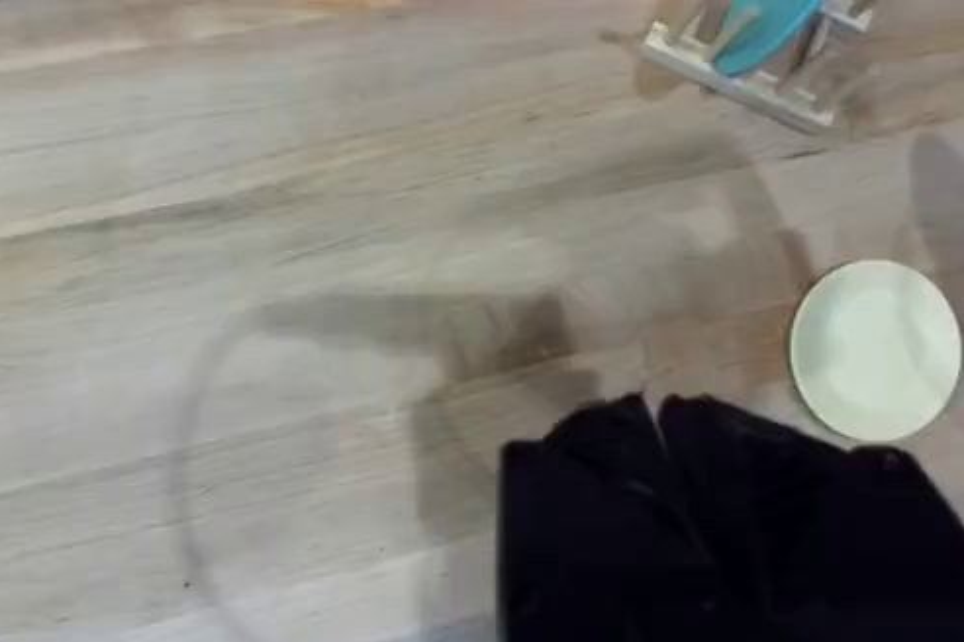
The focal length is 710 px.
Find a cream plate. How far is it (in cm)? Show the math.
Pixel: (874, 351)
Opposite edges: (786, 351), (961, 351)
Size in the image = 961 - 786 = 175 px
True size ≈ 11.6 cm
Distance from the camera = focal length × true size / size in the image = 710 × 11.6 / 175 = 47.1 cm
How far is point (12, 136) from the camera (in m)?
0.400
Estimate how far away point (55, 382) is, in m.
0.399
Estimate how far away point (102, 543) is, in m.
0.400
